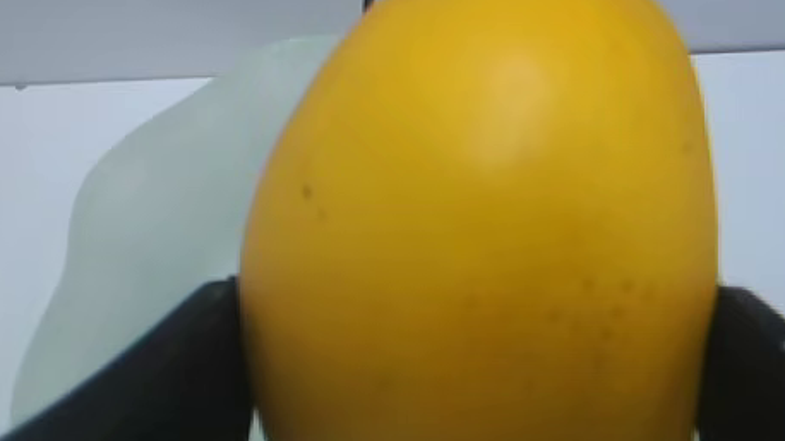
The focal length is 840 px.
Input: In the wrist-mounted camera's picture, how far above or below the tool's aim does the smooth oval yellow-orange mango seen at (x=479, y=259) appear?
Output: Up by 2.8 centimetres
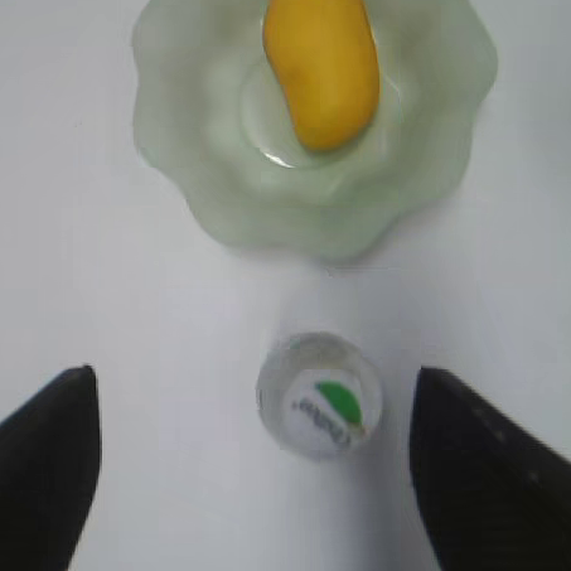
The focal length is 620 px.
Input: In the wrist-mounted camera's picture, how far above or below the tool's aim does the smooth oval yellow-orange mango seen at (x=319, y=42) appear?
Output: Up by 5.4 centimetres
